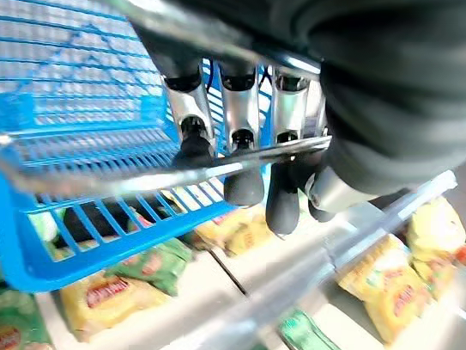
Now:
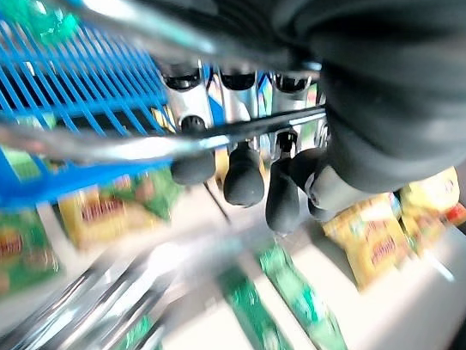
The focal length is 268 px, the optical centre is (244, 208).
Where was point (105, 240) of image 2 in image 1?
[110, 325]
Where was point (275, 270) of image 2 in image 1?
[300, 339]
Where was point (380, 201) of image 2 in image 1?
[391, 248]
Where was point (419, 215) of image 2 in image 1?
[430, 259]
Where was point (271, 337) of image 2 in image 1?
out of view
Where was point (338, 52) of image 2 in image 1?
on the gripper
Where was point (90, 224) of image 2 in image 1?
[94, 311]
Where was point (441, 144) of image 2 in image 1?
on the gripper
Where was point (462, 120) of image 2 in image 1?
on the gripper
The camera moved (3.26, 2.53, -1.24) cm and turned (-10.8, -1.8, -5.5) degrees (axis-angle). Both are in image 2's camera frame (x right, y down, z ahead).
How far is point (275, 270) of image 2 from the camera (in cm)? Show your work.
Match in image 1: (300, 339)
Lens distortion: small
Corrected for the turn = (300, 339) rotated by (10.8, 1.8, 5.5) degrees = (295, 286)
Shift in x = 295 - 275 = 20 px
Pixels from centre = 295 - 244 = 51 px
Depth = (focal length * move right - pixels from centre * move ahead) / shift = (268 * 3.26 - 51 * (-1.24)) / 20 = (873.68 - (-63.24)) / 20 = 936.92 / 20 = 46.8 cm
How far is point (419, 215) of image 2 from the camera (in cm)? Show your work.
Match in image 1: (430, 259)
Lens distortion: small
Corrected for the turn = (430, 259) rotated by (10.8, 1.8, 5.5) degrees = (435, 226)
Shift in x = 435 - 419 = 16 px
Pixels from centre = 435 - 244 = 191 px
Depth = (focal length * move right - pixels from centre * move ahead) / shift = (268 * 3.26 - 191 * (-1.24)) / 16 = (873.68 - (-236.84)) / 16 = 1110.52 / 16 = 69.4 cm
